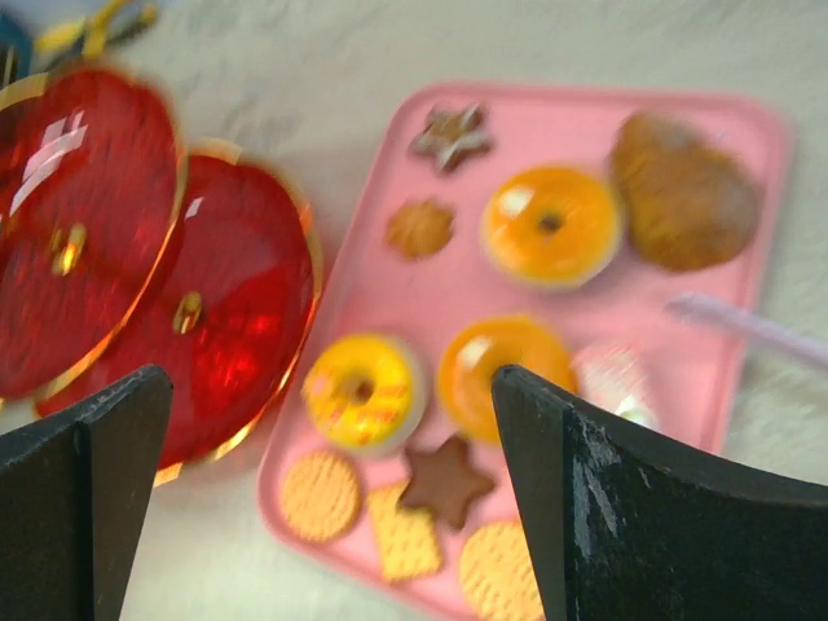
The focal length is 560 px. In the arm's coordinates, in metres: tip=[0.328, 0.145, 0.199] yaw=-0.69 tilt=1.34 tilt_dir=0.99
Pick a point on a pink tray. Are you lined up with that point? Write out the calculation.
Pink tray: pixel (419, 300)
Going straight down, the gripper lands at: (469, 471)
Offset right in the image ≈ -0.020 m
Offset up in the image ≈ 0.103 m
Image right, in the arm's axes = (cos(yaw), sin(yaw)) = (cos(-0.69), sin(-0.69)) = (0.771, -0.637)
Image up, in the arm's axes = (-sin(yaw), cos(yaw)) = (0.637, 0.771)
Move = offset right × image right + offset up × image up = -0.020 × (0.771, -0.637) + 0.103 × (0.637, 0.771) = (0.050, 0.092) m
Target = tip + move = (0.328, 0.145) + (0.050, 0.092) = (0.378, 0.237) m
Length of the move = √(0.050² + 0.092²) = 0.105 m
Lined up (within 0.02 m)? 0.105 ≥ 0.02, so no
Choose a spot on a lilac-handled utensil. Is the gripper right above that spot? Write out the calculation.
Lilac-handled utensil: pixel (701, 309)
Going straight down, the gripper lands at: (469, 471)
Offset right in the image ≈ 0.116 m
Offset up in the image ≈ 0.059 m
Image right, in the arm's axes = (cos(yaw), sin(yaw)) = (cos(-0.69), sin(-0.69)) = (0.771, -0.637)
Image up, in the arm's axes = (-sin(yaw), cos(yaw)) = (0.637, 0.771)
Move = offset right × image right + offset up × image up = 0.116 × (0.771, -0.637) + 0.059 × (0.637, 0.771) = (0.127, -0.028) m
Target = tip + move = (0.328, 0.145) + (0.127, -0.028) = (0.455, 0.117) m
Length of the move = √(0.127² + (-0.028)²) = 0.130 m
Lined up (within 0.02 m)? 0.130 ≥ 0.02, so no
